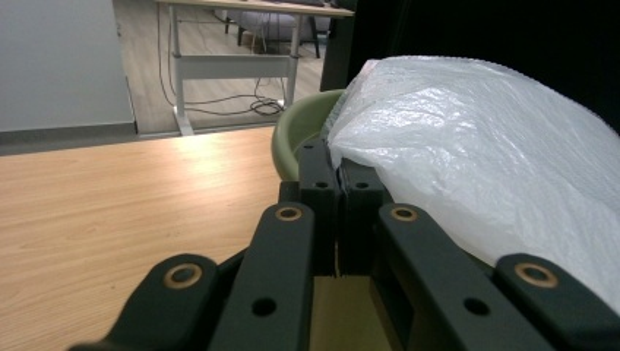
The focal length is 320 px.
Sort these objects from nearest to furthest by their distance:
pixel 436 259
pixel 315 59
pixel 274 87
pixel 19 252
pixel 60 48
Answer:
1. pixel 436 259
2. pixel 19 252
3. pixel 60 48
4. pixel 274 87
5. pixel 315 59

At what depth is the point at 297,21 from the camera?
1.943m

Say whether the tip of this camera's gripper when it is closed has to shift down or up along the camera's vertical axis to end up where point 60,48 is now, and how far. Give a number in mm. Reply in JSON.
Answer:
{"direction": "up", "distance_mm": 548}

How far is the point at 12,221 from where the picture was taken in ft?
1.165

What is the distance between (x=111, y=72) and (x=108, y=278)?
1.565 meters

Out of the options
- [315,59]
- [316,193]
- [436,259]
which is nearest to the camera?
[436,259]

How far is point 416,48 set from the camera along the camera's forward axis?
1566mm

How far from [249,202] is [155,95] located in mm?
2076

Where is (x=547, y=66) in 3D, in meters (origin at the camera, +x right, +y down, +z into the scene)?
(0.796, -0.365, 1.053)

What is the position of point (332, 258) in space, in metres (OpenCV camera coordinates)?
(0.006, 0.023, 0.089)

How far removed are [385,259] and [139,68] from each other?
9.876ft

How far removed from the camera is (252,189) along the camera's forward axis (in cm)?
46.5

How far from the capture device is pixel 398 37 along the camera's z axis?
154.9 centimetres

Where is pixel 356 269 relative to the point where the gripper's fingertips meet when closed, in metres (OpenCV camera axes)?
(0.008, 0.031, -0.018)

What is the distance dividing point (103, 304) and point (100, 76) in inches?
62.56

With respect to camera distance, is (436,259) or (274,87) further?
(274,87)

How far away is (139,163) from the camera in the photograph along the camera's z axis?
18.95 inches

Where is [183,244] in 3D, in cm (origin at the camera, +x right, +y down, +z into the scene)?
(-14.4, 7.9, 36.0)

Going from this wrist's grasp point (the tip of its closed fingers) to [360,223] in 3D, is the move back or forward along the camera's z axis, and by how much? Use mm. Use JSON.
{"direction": "back", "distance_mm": 22}

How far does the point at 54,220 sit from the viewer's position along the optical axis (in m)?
0.364

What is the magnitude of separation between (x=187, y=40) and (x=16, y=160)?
11.578 feet

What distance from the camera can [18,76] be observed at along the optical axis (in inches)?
52.88

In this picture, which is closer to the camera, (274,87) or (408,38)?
(408,38)

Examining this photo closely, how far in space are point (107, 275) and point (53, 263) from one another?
0.057 m

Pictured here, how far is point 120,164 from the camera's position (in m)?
0.470

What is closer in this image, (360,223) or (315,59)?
(360,223)

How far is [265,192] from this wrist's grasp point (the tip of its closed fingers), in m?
0.363
